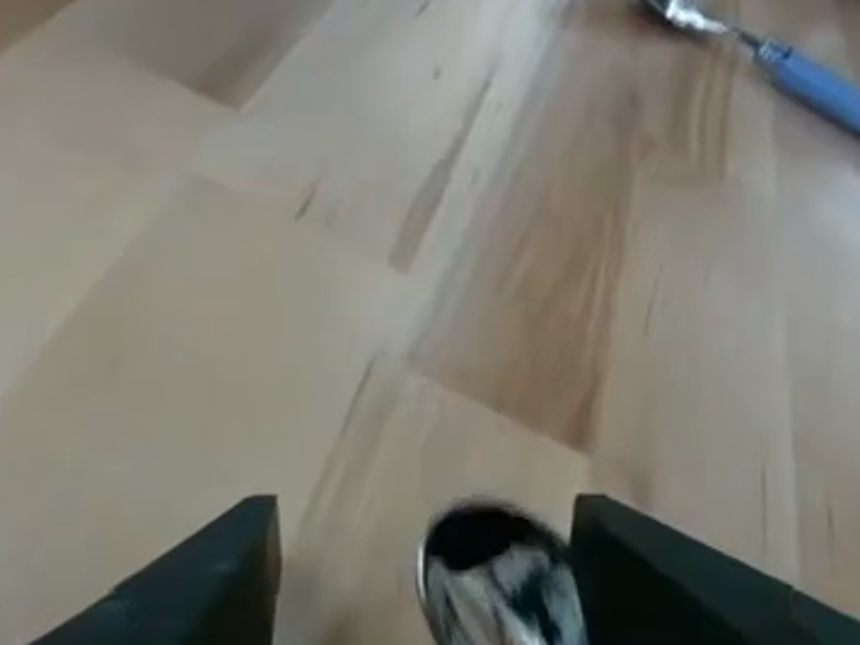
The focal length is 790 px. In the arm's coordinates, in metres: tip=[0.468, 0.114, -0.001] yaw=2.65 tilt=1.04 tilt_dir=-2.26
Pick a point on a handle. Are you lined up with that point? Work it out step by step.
Handle: pixel (808, 80)
Where the gripper would land if lowered vertically: (404, 568)
Offset right in the picture: about 0.149 m
Offset up in the picture: about 0.194 m
Picture right, in the arm's axes = (cos(yaw), sin(yaw)) = (cos(2.65), sin(2.65)) = (-0.882, 0.472)
Picture up, in the arm's axes = (-sin(yaw), cos(yaw)) = (-0.472, -0.882)
Move = offset right * picture right + offset up * picture up = 0.149 * (-0.882, 0.472) + 0.194 * (-0.472, -0.882) = (-0.223, -0.101) m
New position = tip + move = (0.468, 0.114) + (-0.223, -0.101) = (0.245, 0.013) m
Length of the move = sqrt((-0.223)^2 + (-0.101)^2) = 0.245 m
Lined up (within 0.02 m)? 0.245 >= 0.02, so no
